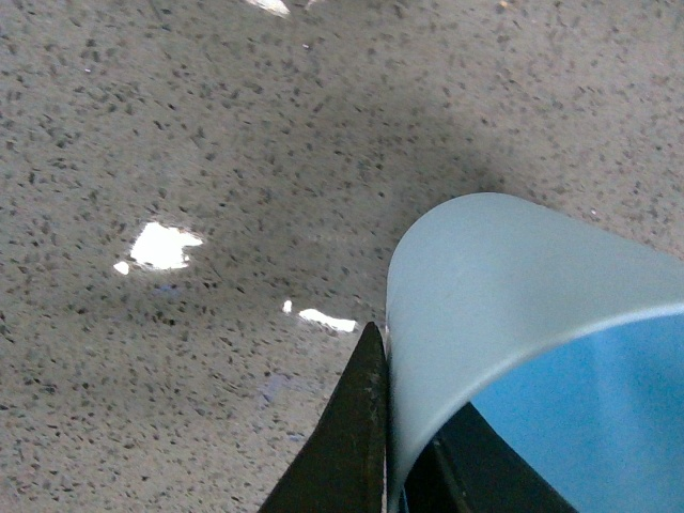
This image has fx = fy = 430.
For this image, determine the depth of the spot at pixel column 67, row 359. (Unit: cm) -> about 13.1 centimetres
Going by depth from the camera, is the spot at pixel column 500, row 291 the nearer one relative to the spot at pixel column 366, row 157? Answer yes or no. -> yes
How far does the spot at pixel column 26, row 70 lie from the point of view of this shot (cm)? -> about 11.1 centimetres
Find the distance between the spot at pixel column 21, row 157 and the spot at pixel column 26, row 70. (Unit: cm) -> about 2.3 centimetres
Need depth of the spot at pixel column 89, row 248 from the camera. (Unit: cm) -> about 12.4 centimetres
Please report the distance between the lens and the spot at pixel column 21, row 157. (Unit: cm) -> about 11.5 centimetres
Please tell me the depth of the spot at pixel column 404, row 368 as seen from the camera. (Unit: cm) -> about 7.8 centimetres
